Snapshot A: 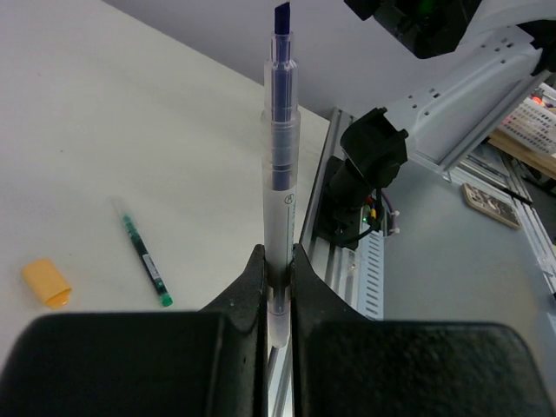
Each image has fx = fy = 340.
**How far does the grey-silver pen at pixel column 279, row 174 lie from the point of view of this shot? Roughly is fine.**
4 in

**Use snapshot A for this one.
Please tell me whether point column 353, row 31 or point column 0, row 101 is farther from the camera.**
Point column 353, row 31

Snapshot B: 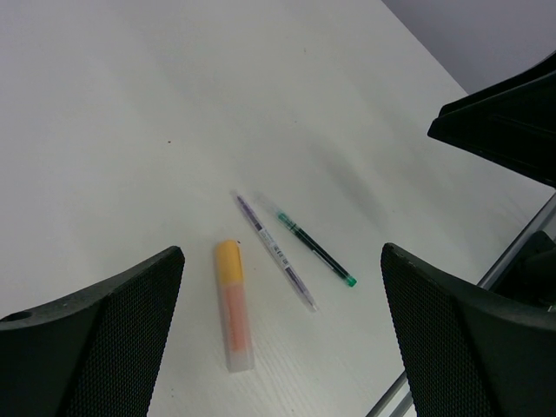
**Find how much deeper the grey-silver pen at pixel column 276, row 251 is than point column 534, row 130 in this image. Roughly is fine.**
6 in

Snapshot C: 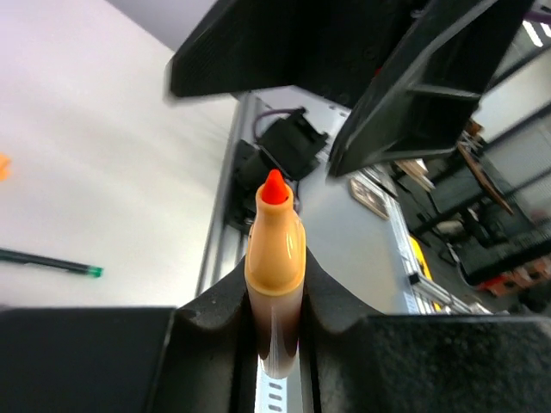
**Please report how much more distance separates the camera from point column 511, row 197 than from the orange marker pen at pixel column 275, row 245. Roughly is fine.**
149 in

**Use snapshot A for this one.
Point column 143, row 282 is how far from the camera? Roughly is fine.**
13 in

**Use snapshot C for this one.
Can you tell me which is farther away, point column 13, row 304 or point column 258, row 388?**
Point column 13, row 304

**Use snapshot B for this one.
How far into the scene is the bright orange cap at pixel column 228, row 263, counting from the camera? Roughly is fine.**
13 in

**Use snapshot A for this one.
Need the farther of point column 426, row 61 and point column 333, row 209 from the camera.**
Point column 426, row 61

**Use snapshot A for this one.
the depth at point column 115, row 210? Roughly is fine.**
15 in

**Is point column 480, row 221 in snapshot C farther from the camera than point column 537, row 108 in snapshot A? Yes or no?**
Yes

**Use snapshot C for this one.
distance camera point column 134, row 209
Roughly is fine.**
15 in

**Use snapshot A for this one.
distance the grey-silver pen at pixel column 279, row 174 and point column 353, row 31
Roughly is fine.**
27 in

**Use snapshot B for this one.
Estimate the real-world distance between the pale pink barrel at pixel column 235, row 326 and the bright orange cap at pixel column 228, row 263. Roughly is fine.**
2 in

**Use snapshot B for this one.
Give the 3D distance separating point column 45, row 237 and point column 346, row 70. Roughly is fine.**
19 in

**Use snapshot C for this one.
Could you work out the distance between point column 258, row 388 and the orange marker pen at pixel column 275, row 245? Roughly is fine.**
1 in

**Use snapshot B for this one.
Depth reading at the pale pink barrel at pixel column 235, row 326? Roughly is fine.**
12 in

